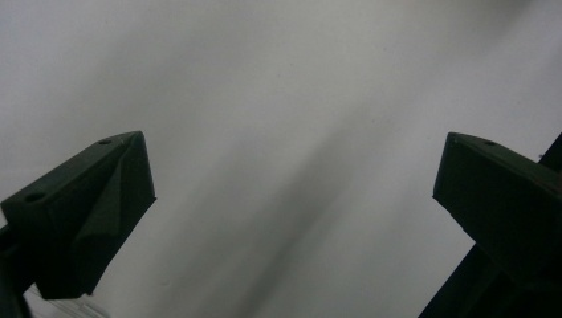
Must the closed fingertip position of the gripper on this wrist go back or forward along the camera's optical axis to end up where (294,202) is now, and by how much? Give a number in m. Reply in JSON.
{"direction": "forward", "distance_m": 0.029}

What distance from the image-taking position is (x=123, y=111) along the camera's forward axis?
0.126 metres

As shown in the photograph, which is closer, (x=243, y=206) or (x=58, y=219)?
(x=58, y=219)

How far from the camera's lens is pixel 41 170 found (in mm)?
123

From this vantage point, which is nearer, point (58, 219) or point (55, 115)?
point (58, 219)

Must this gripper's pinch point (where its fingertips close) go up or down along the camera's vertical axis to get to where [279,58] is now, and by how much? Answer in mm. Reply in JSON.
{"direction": "up", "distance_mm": 41}

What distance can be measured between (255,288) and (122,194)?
8.9 cm

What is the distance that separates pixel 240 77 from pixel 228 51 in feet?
0.042

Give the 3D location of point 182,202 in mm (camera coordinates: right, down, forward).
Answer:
(-45, 19, 131)

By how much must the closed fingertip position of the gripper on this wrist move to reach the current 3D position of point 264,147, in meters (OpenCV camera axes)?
(-0.012, -0.001, 0.026)

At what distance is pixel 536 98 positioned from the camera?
0.146 metres

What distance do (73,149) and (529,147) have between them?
219 millimetres

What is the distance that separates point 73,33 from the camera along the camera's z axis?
12.1 centimetres

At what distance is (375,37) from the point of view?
0.135 m

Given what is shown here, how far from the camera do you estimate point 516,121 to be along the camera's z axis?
14.5 centimetres

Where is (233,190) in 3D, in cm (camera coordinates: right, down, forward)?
(-2.2, 1.4, 13.3)

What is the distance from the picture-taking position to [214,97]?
12.9cm

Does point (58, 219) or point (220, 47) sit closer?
point (58, 219)

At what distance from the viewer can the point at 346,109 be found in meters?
0.136

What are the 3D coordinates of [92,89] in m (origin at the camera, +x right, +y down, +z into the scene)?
(-0.082, -0.030, 0.124)

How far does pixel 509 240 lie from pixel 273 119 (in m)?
0.096

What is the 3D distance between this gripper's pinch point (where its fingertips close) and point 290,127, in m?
0.028

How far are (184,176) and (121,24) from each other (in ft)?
0.233

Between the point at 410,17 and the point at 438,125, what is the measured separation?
2.10 inches

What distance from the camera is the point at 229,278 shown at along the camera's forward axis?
0.136 meters
